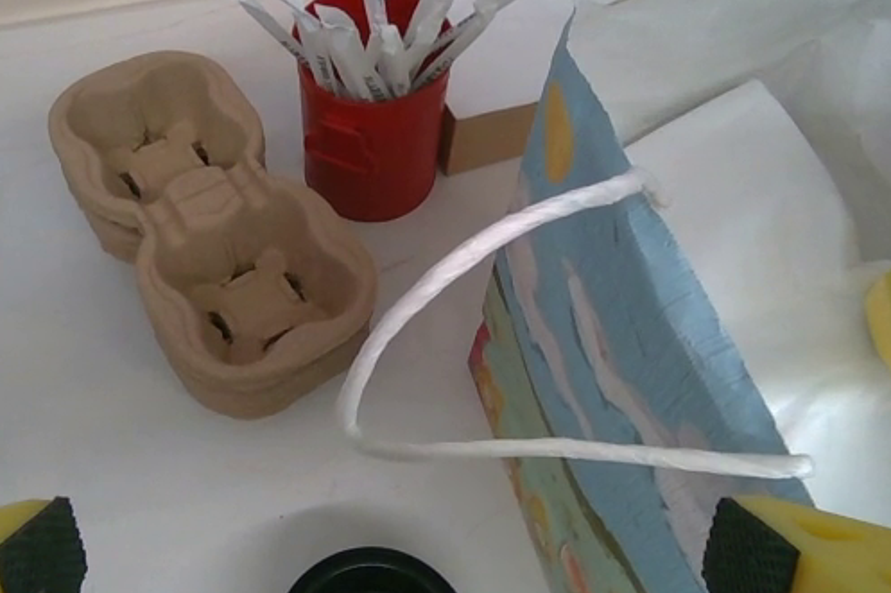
gripper advance to level with the brown moulded pulp cup carriers located at (205, 246) - 26.6 cm.
